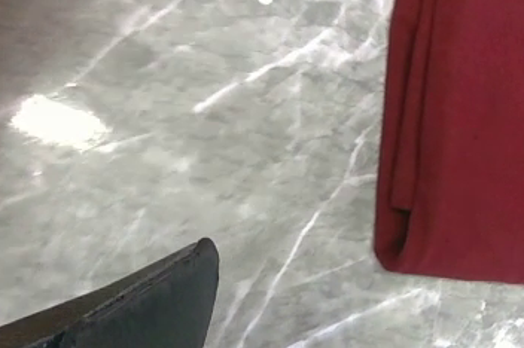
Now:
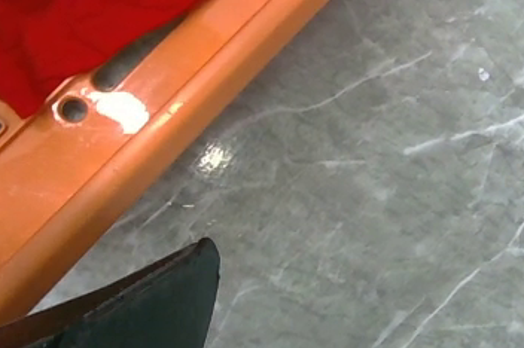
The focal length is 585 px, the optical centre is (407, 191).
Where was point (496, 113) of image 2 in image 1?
[292, 38]
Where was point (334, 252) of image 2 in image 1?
[145, 243]
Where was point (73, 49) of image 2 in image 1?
out of view
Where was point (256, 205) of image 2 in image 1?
[30, 220]
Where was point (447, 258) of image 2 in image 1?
[279, 210]
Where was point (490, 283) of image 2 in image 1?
[336, 222]
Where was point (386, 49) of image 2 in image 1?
out of view
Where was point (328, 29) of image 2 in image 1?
out of view
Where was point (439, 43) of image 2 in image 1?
out of view
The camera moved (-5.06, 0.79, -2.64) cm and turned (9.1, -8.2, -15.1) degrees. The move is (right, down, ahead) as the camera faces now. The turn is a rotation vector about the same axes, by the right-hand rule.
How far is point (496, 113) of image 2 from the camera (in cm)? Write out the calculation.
Match in image 1: (292, 38)
Lens distortion: small
Corrected for the turn = (292, 38) rotated by (-9.1, 8.2, 15.1) degrees = (408, 122)
Shift in x = 408 - 496 = -88 px
Pixels from centre = 408 - 407 = 1 px
Depth = (focal length * move right - pixels from centre * move ahead) / shift = (585 * (-5.06) - 1 * (-2.64)) / (-88) = (-2960.1 - (-2.64)) / (-88) = -2957.46 / (-88) = 33.6 cm
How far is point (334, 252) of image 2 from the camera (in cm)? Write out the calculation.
Match in image 1: (145, 243)
Lens distortion: small
Corrected for the turn = (145, 243) rotated by (-9.1, 8.2, 15.1) degrees = (220, 275)
Shift in x = 220 - 334 = -114 px
Pixels from centre = 220 - 407 = -187 px
Depth = (focal length * move right - pixels from centre * move ahead) / shift = (585 * (-5.06) - (-187) * (-2.64)) / (-114) = (-2960.1 - 493.68) / (-114) = -3453.78 / (-114) = 30.3 cm
